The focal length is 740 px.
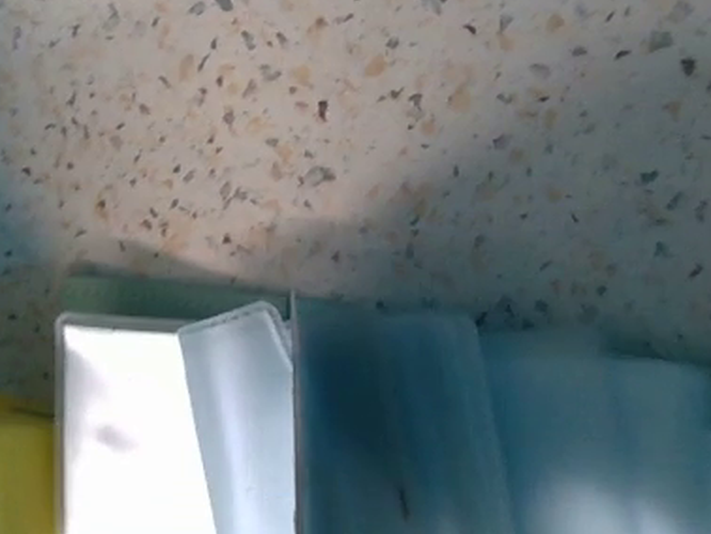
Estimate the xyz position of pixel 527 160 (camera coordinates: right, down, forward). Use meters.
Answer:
(0.028, -0.017, 0.126)

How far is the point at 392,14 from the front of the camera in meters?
0.132

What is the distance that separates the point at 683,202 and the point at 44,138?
13.1 cm

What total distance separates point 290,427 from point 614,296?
61 mm

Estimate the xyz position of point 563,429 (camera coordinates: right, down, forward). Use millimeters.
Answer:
(35, 28, 127)

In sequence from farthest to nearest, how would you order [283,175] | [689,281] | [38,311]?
[38,311] > [283,175] > [689,281]

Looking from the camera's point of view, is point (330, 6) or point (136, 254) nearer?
point (330, 6)

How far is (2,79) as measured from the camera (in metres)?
0.167

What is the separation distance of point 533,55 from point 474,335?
0.047 m

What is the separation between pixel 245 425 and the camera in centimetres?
14.2

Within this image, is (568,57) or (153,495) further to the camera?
(153,495)

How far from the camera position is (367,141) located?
0.448 feet

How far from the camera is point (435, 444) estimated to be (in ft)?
0.440

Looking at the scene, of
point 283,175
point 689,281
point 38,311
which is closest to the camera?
point 689,281

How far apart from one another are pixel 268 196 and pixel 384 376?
0.137 feet

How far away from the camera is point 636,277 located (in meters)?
0.122

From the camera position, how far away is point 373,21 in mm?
133

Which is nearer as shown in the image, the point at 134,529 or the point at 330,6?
the point at 330,6

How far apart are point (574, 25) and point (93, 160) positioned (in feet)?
0.331

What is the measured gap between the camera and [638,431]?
123mm

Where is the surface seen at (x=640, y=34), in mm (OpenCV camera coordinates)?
(43, -35, 118)

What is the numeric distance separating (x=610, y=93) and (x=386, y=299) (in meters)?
0.051

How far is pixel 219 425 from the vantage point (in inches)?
5.72
